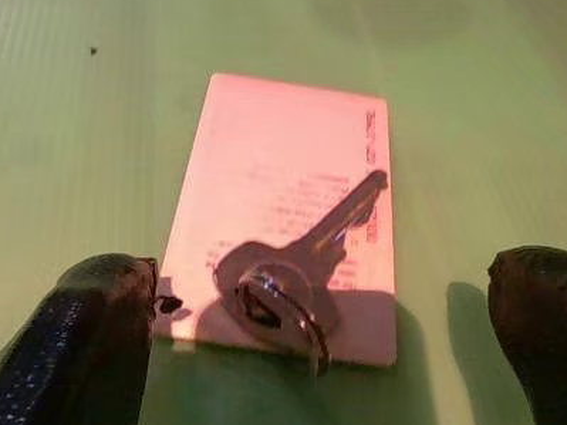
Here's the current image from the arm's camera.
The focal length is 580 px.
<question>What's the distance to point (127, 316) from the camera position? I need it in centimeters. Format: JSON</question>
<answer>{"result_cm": 8.3}</answer>
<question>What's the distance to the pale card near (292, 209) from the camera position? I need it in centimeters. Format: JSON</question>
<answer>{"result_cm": 13.1}</answer>
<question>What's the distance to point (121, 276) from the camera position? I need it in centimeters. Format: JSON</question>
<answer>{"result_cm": 8.6}</answer>
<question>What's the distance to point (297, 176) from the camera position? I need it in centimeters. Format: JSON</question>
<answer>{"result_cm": 13.7}</answer>
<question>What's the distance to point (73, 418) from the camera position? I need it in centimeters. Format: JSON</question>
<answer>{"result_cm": 6.4}</answer>
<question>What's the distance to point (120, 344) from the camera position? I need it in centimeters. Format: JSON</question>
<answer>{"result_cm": 7.9}</answer>
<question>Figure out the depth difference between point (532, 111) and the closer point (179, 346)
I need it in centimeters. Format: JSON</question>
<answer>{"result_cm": 5.6}</answer>
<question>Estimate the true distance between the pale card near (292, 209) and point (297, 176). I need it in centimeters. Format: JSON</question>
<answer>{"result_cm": 1.0}</answer>
